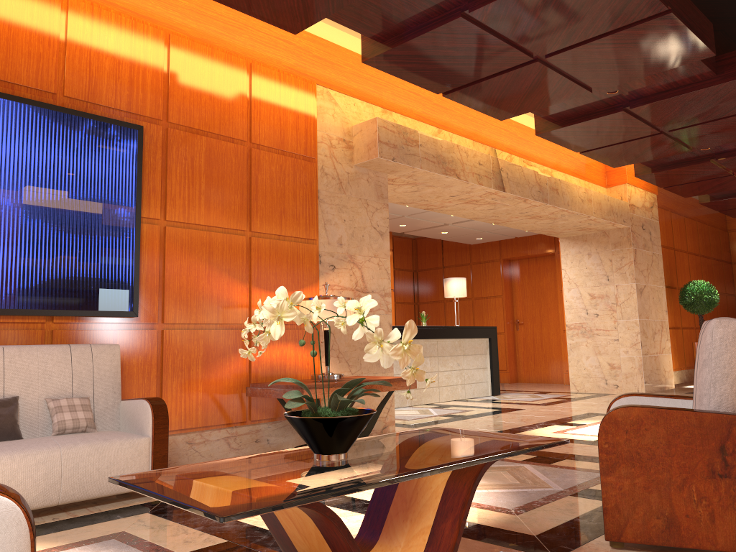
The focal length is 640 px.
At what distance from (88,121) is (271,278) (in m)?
1.95

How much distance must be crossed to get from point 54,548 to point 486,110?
17.7 feet

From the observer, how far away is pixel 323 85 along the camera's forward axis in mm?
6413

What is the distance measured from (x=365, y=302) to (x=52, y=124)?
330 centimetres

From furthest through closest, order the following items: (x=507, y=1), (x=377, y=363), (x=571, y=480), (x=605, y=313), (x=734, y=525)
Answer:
1. (x=605, y=313)
2. (x=377, y=363)
3. (x=507, y=1)
4. (x=571, y=480)
5. (x=734, y=525)

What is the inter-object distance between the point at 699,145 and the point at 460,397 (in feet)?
16.2

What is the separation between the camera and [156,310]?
481 centimetres

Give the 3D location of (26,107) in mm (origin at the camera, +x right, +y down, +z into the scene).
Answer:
(-2290, -961, 4276)

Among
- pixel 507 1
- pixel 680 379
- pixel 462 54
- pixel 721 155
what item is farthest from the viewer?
pixel 680 379

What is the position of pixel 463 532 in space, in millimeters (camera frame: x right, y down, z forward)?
(450, 1326, 2989)

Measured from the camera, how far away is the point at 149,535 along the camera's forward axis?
307cm

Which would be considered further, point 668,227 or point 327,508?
point 668,227

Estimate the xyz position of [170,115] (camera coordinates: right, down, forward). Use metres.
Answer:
(-1.58, -1.08, 5.10)

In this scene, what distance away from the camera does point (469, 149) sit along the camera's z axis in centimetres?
754

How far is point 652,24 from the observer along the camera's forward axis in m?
4.93

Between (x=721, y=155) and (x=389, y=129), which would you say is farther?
(x=721, y=155)

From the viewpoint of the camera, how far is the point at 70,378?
402 centimetres

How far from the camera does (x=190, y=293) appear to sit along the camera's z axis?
5.03 metres

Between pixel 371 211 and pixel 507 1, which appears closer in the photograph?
pixel 507 1

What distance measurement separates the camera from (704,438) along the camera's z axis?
8.49 ft

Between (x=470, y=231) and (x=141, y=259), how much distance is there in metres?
7.99

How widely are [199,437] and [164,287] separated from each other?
3.96ft

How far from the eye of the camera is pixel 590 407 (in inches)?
332
